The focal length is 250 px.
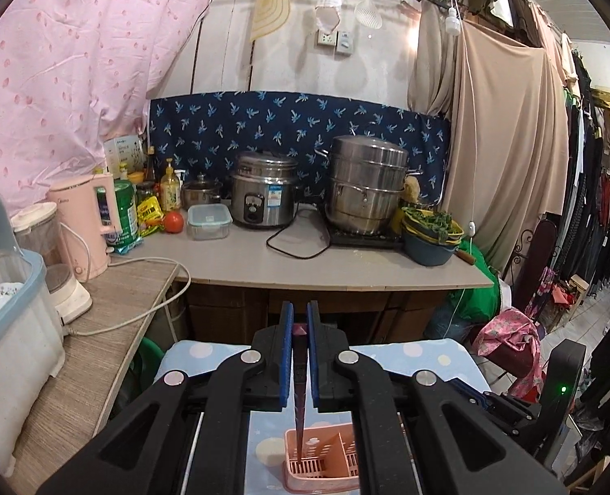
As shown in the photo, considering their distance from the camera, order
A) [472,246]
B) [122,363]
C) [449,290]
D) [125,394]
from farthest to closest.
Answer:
[472,246], [449,290], [125,394], [122,363]

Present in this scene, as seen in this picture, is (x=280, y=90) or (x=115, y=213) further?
(x=280, y=90)

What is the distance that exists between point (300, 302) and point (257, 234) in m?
0.277

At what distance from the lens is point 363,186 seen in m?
0.762

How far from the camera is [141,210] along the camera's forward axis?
0.780m

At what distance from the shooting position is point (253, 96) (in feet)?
2.950

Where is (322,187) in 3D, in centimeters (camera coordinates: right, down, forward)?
(8.3, -28.1, 115.1)

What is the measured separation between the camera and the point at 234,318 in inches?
32.12

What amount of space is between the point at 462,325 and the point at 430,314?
0.213 metres

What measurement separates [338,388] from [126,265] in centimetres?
66.6

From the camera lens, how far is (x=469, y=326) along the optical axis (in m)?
0.952

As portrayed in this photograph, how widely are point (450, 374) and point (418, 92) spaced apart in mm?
1221

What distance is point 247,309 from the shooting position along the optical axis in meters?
0.814

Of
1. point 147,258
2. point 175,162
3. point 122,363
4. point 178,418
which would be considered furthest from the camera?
point 175,162

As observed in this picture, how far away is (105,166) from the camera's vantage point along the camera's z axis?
70.0 cm

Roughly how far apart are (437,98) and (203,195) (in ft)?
3.842

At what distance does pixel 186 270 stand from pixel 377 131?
95.7 cm

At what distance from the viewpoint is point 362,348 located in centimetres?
49.8

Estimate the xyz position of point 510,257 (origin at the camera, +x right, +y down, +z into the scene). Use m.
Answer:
(1.172, 0.064, 1.073)

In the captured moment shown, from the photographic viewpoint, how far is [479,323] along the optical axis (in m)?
0.899

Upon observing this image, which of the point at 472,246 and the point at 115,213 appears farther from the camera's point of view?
the point at 472,246

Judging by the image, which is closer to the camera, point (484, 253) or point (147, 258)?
point (147, 258)

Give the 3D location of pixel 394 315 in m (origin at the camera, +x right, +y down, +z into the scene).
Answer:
(0.353, 0.269, 0.917)
